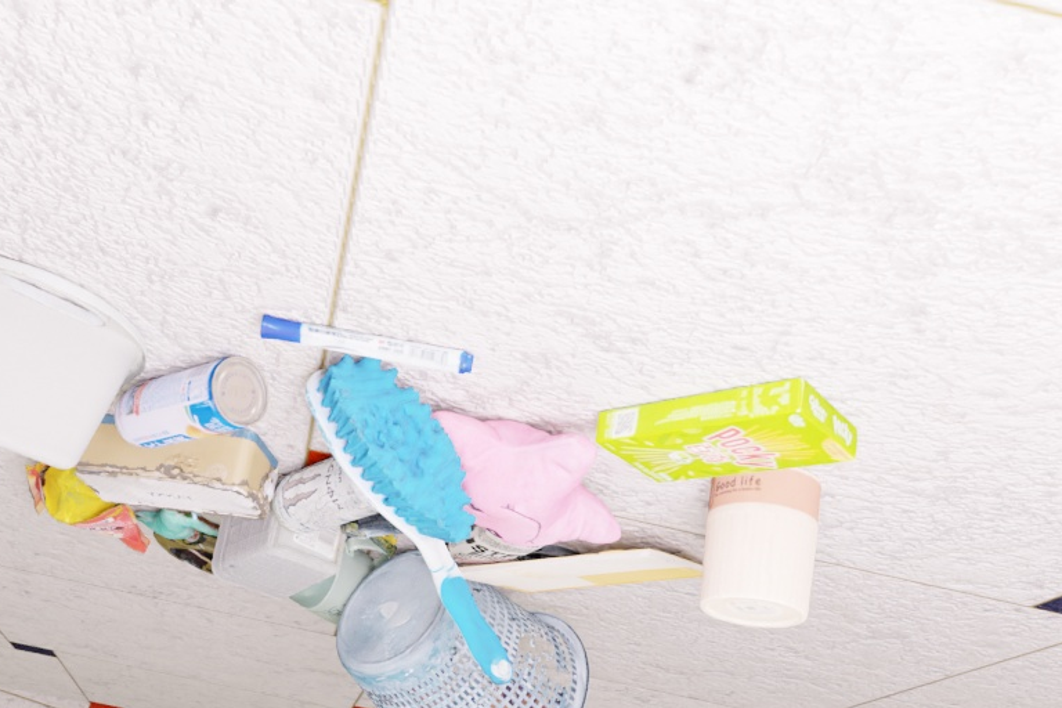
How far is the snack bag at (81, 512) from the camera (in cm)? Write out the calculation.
Edge pixels: (27, 475), (150, 540)
Actual span across the line of sight ≈ 14.3 cm
Span in the image = √((150 − 27)² + (540 − 475)²) = 139 px
Focal length ≈ 1270 px
Distance = focal length × actual span ÷ span in the image = 1270 × 14.3 ÷ 139 = 130.7 cm
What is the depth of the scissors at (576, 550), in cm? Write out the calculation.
Edge pixels: (520, 558), (687, 557)
Actual span across the line of sight ≈ 16.3 cm
Span in the image = √((687 − 520)² + (558 − 557)²) = 167 px
Distance = focal length × actual span ÷ span in the image = 1270 × 16.3 ÷ 167 = 124.0 cm
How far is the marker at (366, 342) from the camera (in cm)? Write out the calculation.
Edge pixels: (259, 327), (472, 366)
Actual span across the line of sight ≈ 14.6 cm
Span in the image = √((472 − 259)² + (366 − 327)²) = 217 px
Distance = focal length × actual span ÷ span in the image = 1270 × 14.6 ÷ 217 = 85.4 cm
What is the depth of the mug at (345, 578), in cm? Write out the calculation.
Edge pixels: (391, 533), (319, 616)
Actual span across the line of sight ≈ 11.4 cm
Span in the image = √((391 − 319)² + (616 − 533)²) = 110 px
Distance = focal length × actual span ÷ span in the image = 1270 × 11.4 ÷ 110 = 131.6 cm
